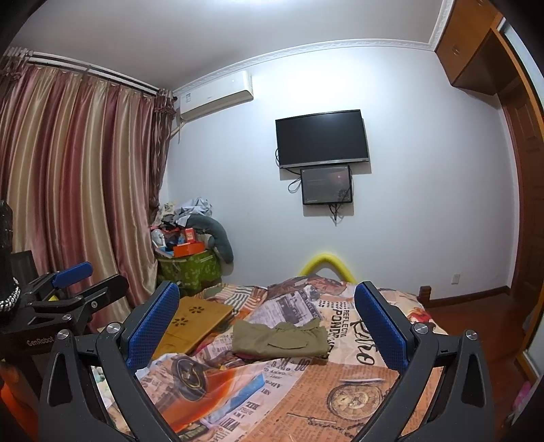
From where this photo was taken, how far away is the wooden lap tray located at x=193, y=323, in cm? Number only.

81.5

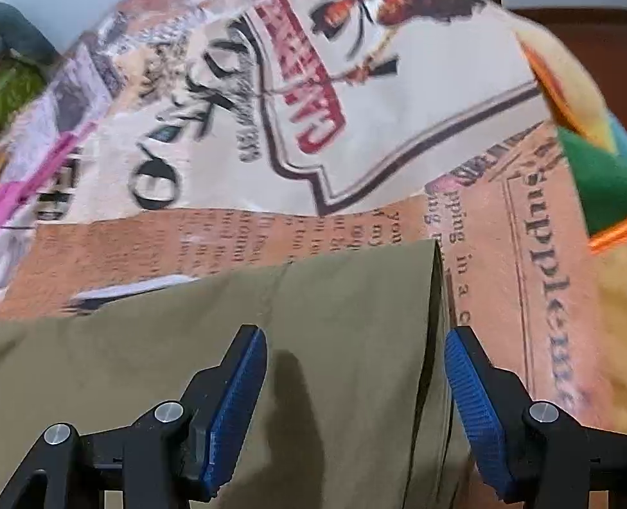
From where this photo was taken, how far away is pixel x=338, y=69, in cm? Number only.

27.7

